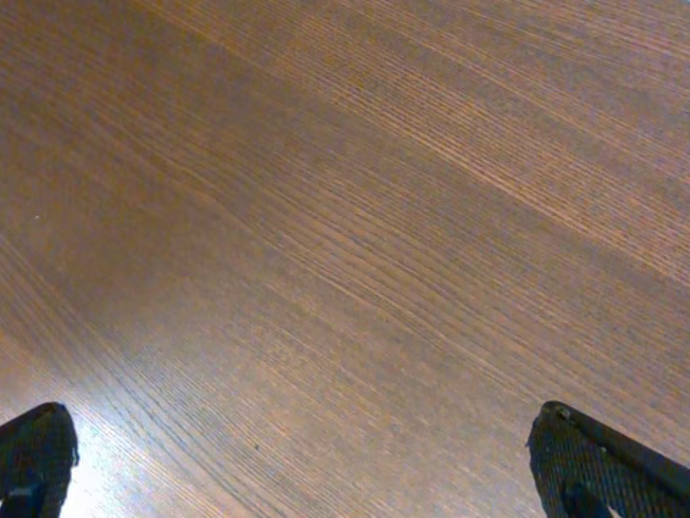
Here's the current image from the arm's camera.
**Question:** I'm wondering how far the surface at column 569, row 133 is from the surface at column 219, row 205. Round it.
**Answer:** ~9 inches

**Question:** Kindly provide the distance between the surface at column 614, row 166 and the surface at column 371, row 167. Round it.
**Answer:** ~6 inches

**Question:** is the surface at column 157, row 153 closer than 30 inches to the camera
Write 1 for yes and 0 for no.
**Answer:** 1

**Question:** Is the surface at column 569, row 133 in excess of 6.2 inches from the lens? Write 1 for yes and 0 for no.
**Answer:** 1

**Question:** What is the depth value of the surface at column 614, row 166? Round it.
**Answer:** ~12 inches

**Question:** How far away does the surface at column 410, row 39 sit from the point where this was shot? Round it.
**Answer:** ~12 inches

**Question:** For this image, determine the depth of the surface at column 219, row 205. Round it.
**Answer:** ~13 inches

